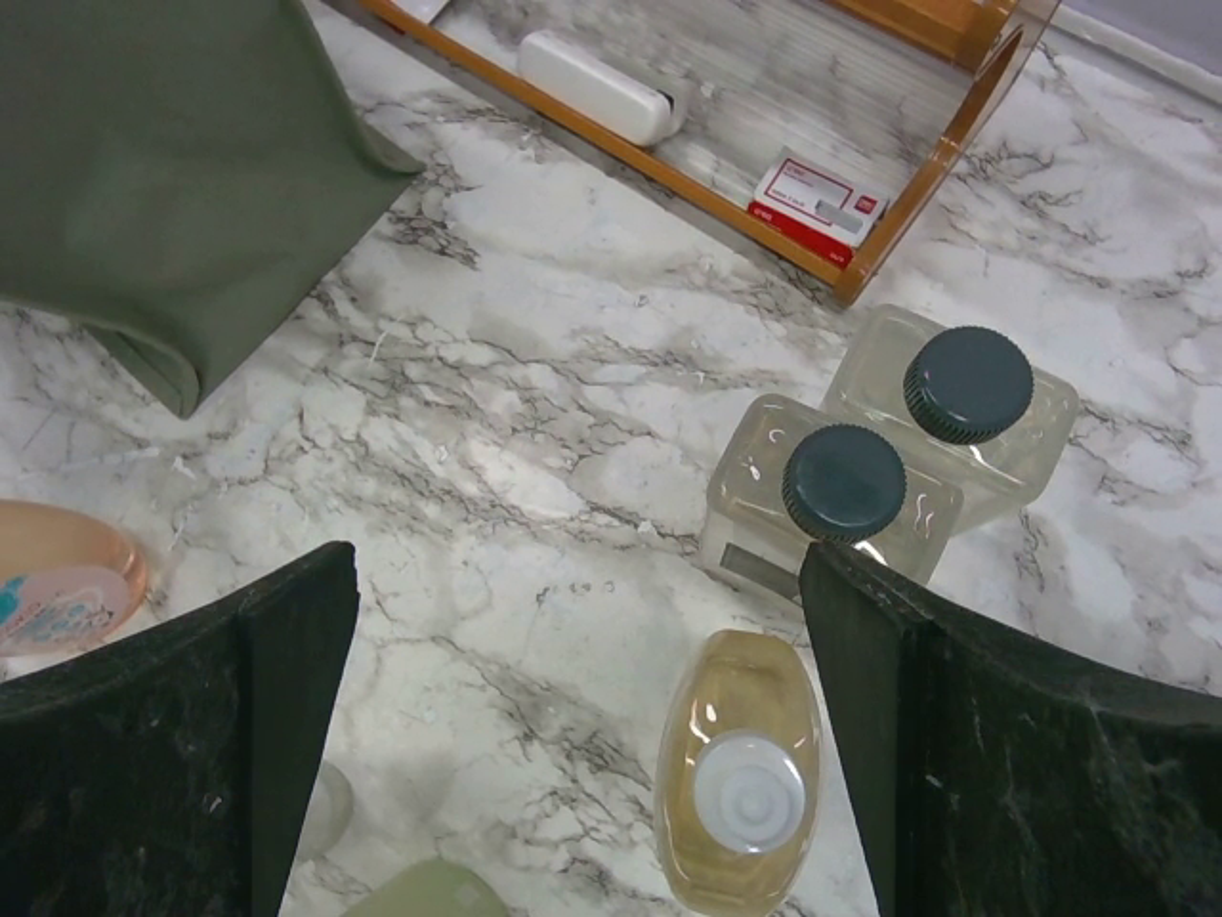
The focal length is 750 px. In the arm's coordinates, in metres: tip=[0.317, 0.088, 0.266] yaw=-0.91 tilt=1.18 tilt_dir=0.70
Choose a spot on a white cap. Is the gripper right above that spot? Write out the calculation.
White cap: at (749, 788)
Where the gripper would land: (640, 640)
Error right in the picture ~ 0.036 m
Error up in the picture ~ -0.051 m
Picture right, in the arm's axes = (cos(yaw), sin(yaw)) = (cos(-0.91), sin(-0.91)) = (0.614, -0.790)
Picture up, in the arm's axes = (-sin(yaw), cos(yaw)) = (0.790, 0.614)
Move = error right * picture right + error up * picture up = 0.036 * (0.614, -0.790) + (-0.051) * (0.790, 0.614) = (-0.018, -0.060) m
New position = tip + move = (0.317, 0.088) + (-0.018, -0.060) = (0.299, 0.028) m
Length of the move = sqrt((-0.018)**2 + (-0.060)**2) = 0.063 m
Lined up (within 0.02 m)? 0.063 >= 0.02, so no
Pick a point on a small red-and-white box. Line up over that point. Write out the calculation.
Small red-and-white box: at (825, 211)
Where the gripper would land: (640, 640)
Error right in the picture ~ 0.110 m
Error up in the picture ~ 0.230 m
Picture right, in the arm's axes = (cos(yaw), sin(yaw)) = (cos(-0.91), sin(-0.91)) = (0.614, -0.790)
Picture up, in the arm's axes = (-sin(yaw), cos(yaw)) = (0.790, 0.614)
Move = error right * picture right + error up * picture up = 0.110 * (0.614, -0.790) + 0.230 * (0.790, 0.614) = (0.249, 0.054) m
New position = tip + move = (0.317, 0.088) + (0.249, 0.054) = (0.566, 0.142) m
Length of the move = sqrt(0.249**2 + 0.054**2) = 0.255 m
Lined up already (within 0.02 m)? 0.255 >= 0.02, so no
